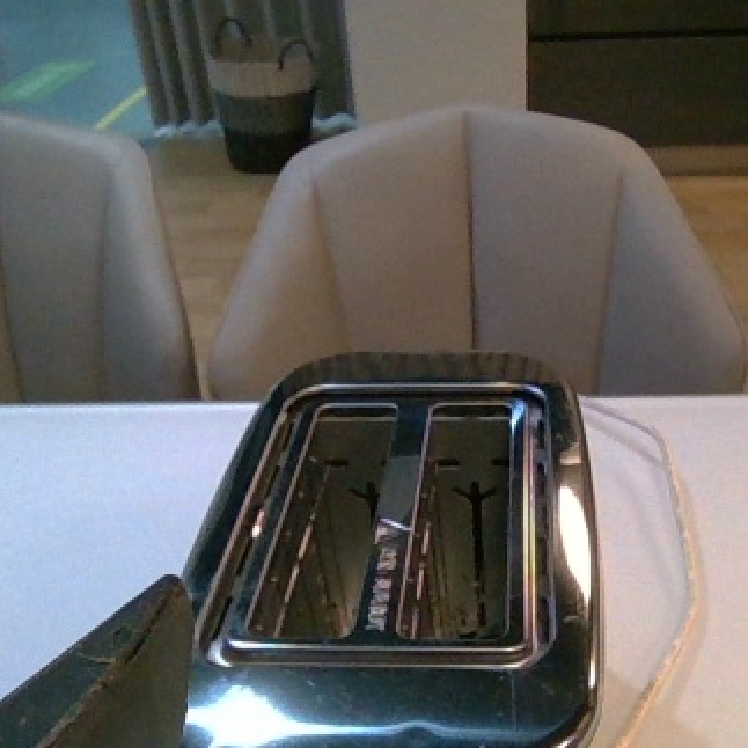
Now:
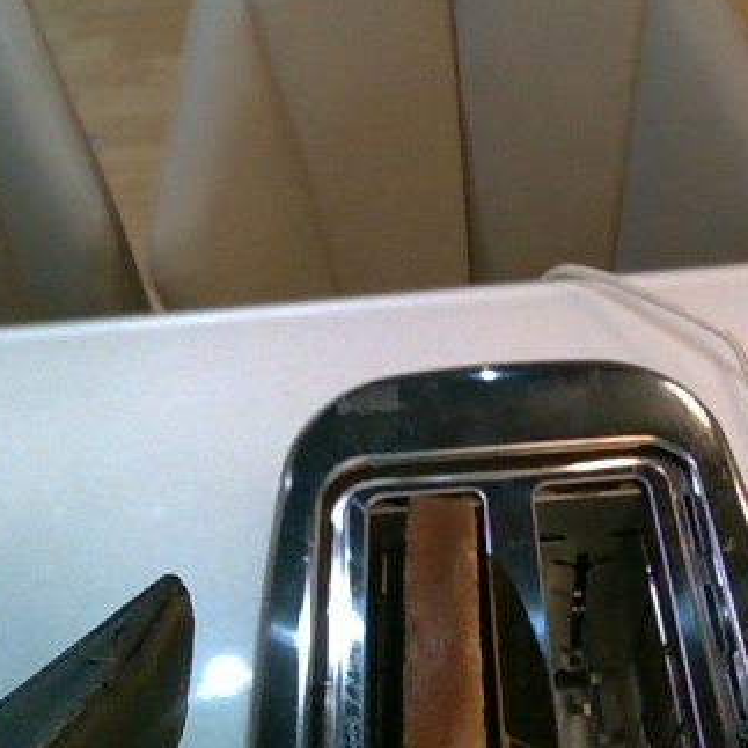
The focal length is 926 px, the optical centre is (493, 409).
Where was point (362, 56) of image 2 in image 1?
[396, 235]
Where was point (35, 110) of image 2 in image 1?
[144, 256]
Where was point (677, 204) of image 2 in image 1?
[641, 363]
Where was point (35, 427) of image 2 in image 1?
[97, 468]
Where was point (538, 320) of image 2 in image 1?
hidden
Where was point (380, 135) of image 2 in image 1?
[405, 296]
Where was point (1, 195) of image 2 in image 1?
[105, 322]
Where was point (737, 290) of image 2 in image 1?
[674, 413]
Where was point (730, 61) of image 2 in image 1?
[681, 250]
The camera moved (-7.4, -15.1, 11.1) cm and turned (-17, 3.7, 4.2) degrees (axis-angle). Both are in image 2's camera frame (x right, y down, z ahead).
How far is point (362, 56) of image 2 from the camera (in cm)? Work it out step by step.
Same point in image 1: (396, 235)
Lens distortion: small
With the camera's turn undone = (396, 235) rotated by (17, -3.7, -4.2) degrees = (296, -68)
Disparity in y = -68 - 56 = -124 px
Pixels from centre = -68 - 409 = -477 px
Depth = (focal length * move down - pixels from centre * move ahead) / disparity = (926 * (-15.1) - (-477) * 11.1) / (-124) = (-13982.6 - (-5294.7)) / (-124) = -8687.9 / (-124) = 70.1 cm
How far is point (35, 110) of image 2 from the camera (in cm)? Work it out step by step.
Same point in image 1: (144, 256)
Lens distortion: small
With the camera's turn undone = (144, 256) rotated by (17, -3.7, -4.2) degrees = (12, -26)
Disparity in y = -26 - 110 = -136 px
Pixels from centre = -26 - 409 = -435 px
Depth = (focal length * move down - pixels from centre * move ahead) / disparity = (926 * (-15.1) - (-435) * 11.1) / (-136) = (-13982.6 - (-4828.5)) / (-136) = -9154.1 / (-136) = 67.3 cm
